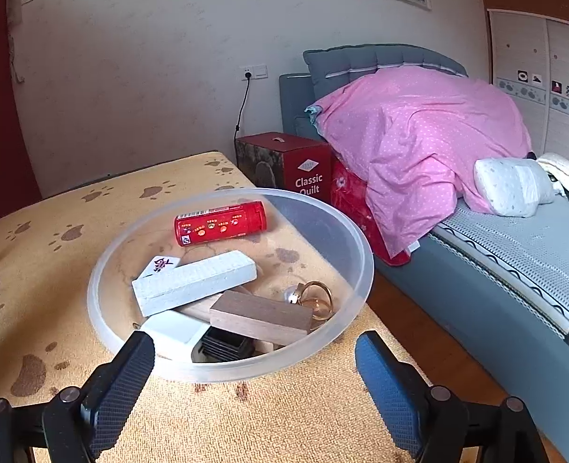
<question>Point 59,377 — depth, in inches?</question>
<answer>5.6 inches</answer>
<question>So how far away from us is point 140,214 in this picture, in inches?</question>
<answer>14.0 inches</answer>
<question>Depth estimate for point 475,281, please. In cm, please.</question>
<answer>82.3 centimeters</answer>
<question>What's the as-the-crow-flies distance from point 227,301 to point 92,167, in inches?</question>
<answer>63.8 inches</answer>
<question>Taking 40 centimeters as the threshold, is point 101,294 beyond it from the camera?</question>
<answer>No</answer>
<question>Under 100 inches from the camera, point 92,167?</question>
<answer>Yes</answer>
